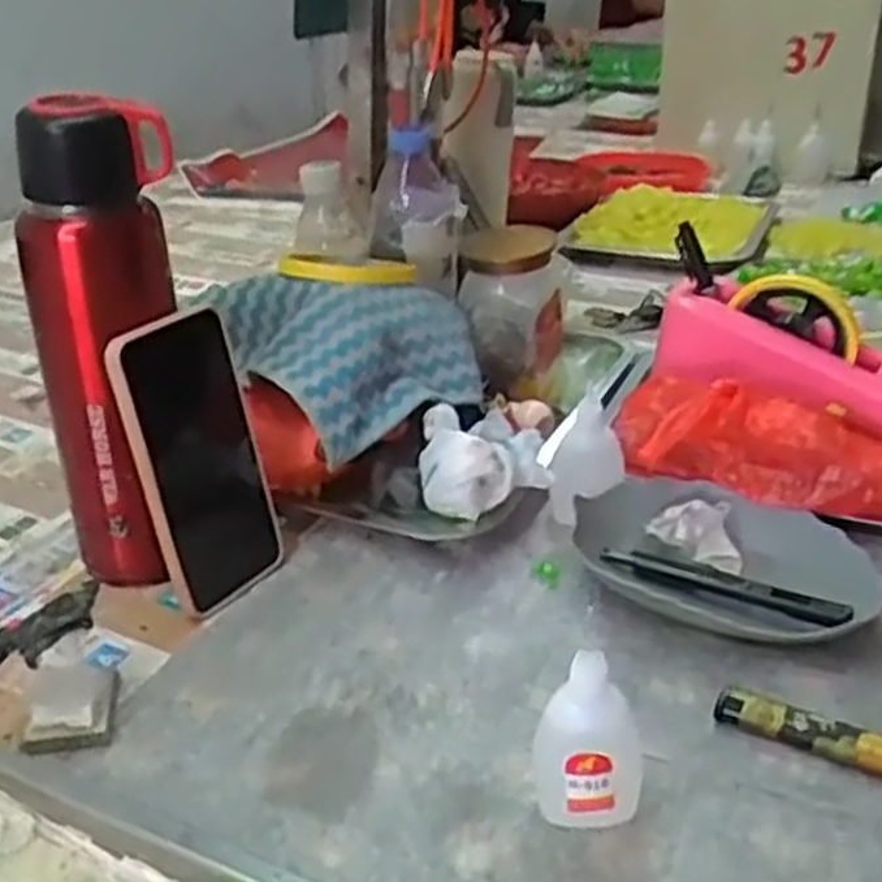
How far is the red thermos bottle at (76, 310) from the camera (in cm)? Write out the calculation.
Edges: (91, 95), (104, 584)
True size ≈ 26.9 cm
Size in pixels = √((104 − 91)² + (584 − 95)²) = 489 px
Focal length ≈ 1030 px
Distance from the camera = focal length × true size ÷ size in pixels = 1030 × 26.9 ÷ 489 = 56.7 cm
